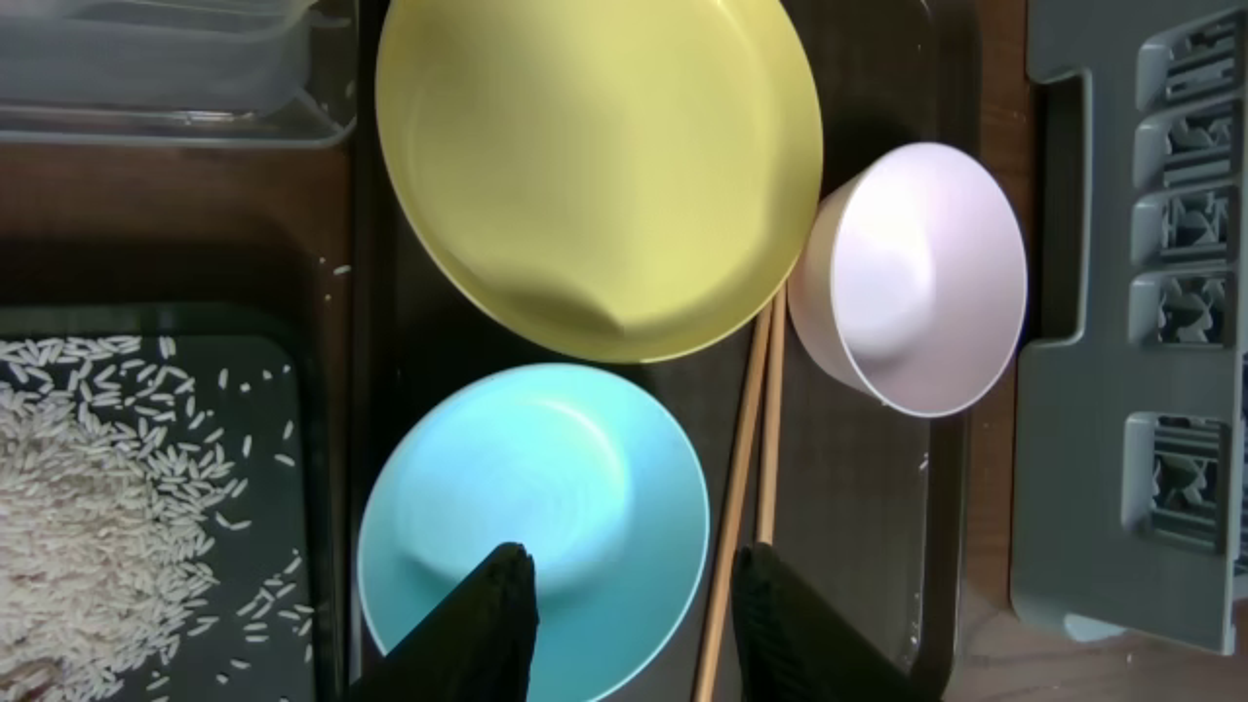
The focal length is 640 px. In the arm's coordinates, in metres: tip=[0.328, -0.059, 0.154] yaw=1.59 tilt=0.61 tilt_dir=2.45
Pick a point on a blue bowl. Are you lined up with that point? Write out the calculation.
Blue bowl: at (548, 461)
Going straight down, the gripper lands at: (455, 439)
Offset right in the image: about 0.036 m
Offset up in the image: about -0.010 m
Image right, in the arm's axes = (cos(yaw), sin(yaw)) = (cos(1.59), sin(1.59)) = (-0.019, 1.000)
Image up, in the arm's axes = (-sin(yaw), cos(yaw)) = (-1.000, -0.019)
Move = offset right * image right + offset up * image up = 0.036 * (-0.019, 1.000) + (-0.010) * (-1.000, -0.019) = (0.009, 0.036) m
Target = tip + move = (0.328, -0.059) + (0.009, 0.036) = (0.337, -0.023) m
Length of the move = sqrt(0.009^2 + 0.036^2) = 0.037 m
Lined up (within 0.02 m)? 0.037 >= 0.02, so no
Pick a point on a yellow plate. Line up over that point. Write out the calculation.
Yellow plate: at (599, 127)
Going straight down, the gripper lands at: (455, 439)
Offset right in the image: about 0.057 m
Offset up in the image: about 0.125 m
Image right, in the arm's axes = (cos(yaw), sin(yaw)) = (cos(1.59), sin(1.59)) = (-0.019, 1.000)
Image up, in the arm's axes = (-sin(yaw), cos(yaw)) = (-1.000, -0.019)
Move = offset right * image right + offset up * image up = 0.057 * (-0.019, 1.000) + 0.125 * (-1.000, -0.019) = (-0.126, 0.055) m
Target = tip + move = (0.328, -0.059) + (-0.126, 0.055) = (0.202, -0.004) m
Length of the move = sqrt((-0.126)^2 + 0.055^2) = 0.137 m
Lined up before the move (within 0.02 m)? 0.137 >= 0.02, so no
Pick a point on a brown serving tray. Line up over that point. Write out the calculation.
Brown serving tray: at (868, 509)
Going straight down, the gripper lands at: (455, 439)
Offset right in the image: about 0.208 m
Offset up in the image: about -0.048 m
Image right, in the arm's axes = (cos(yaw), sin(yaw)) = (cos(1.59), sin(1.59)) = (-0.019, 1.000)
Image up, in the arm's axes = (-sin(yaw), cos(yaw)) = (-1.000, -0.019)
Move = offset right * image right + offset up * image up = 0.208 * (-0.019, 1.000) + (-0.048) * (-1.000, -0.019) = (0.044, 0.209) m
Target = tip + move = (0.328, -0.059) + (0.044, 0.209) = (0.372, 0.150) m
Length of the move = sqrt(0.044^2 + 0.209^2) = 0.214 m
Lined up before the move (within 0.02 m)? 0.214 >= 0.02, so no
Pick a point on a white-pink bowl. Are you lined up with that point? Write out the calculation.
White-pink bowl: at (907, 283)
Going straight down, the gripper lands at: (455, 439)
Offset right in the image: about 0.224 m
Offset up in the image: about 0.069 m
Image right, in the arm's axes = (cos(yaw), sin(yaw)) = (cos(1.59), sin(1.59)) = (-0.019, 1.000)
Image up, in the arm's axes = (-sin(yaw), cos(yaw)) = (-1.000, -0.019)
Move = offset right * image right + offset up * image up = 0.224 * (-0.019, 1.000) + 0.069 * (-1.000, -0.019) = (-0.073, 0.223) m
Target = tip + move = (0.328, -0.059) + (-0.073, 0.223) = (0.255, 0.164) m
Length of the move = sqrt((-0.073)^2 + 0.223^2) = 0.235 m
Lined up (within 0.02 m)? 0.235 >= 0.02, so no
